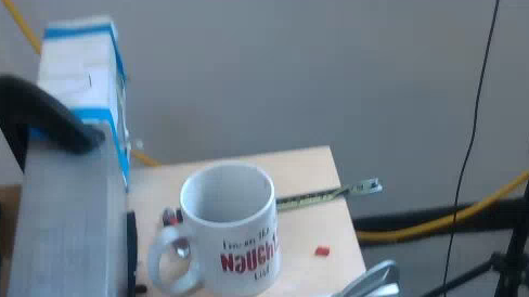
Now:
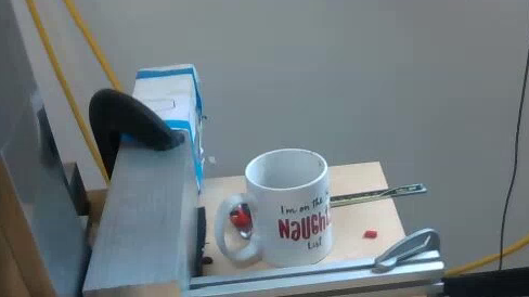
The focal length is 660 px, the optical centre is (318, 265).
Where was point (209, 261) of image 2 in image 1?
[143, 290]
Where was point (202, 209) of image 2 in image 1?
[131, 215]
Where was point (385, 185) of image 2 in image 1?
[337, 182]
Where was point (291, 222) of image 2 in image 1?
[234, 257]
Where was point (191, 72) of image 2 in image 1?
[109, 29]
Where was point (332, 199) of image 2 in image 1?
[278, 204]
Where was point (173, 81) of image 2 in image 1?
[89, 45]
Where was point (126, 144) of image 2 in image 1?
[36, 143]
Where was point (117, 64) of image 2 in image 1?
out of view
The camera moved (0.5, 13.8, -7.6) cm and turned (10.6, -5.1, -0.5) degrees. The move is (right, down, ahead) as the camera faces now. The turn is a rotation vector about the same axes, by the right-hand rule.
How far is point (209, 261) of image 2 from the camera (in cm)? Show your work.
In image 1: (143, 290)
Lens distortion: small
With the camera's turn undone = (143, 290) rotated by (-10.6, 5.1, 0.5) degrees = (201, 412)
Shift in y = 412 - 261 = 151 px
Pixels from centre = 412 - 265 = 147 px
Depth = (focal length × move down - pixels from centre × move ahead) / shift = (660 × 13.8 - 147 × (-7.6)) / 151 = (9108 - (-1117.2)) / 151 = 10225.2 / 151 = 67.7 cm
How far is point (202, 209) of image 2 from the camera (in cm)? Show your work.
In image 1: (131, 215)
Lens distortion: small
With the camera's turn undone = (131, 215) rotated by (-10.6, 5.1, 0.5) degrees = (193, 336)
Shift in y = 336 - 209 = 127 px
Pixels from centre = 336 - 265 = 71 px
Depth = (focal length × move down - pixels from centre × move ahead) / shift = (660 × 13.8 - 71 × (-7.6)) / 127 = (9108 - (-539.6)) / 127 = 9647.6 / 127 = 76.0 cm
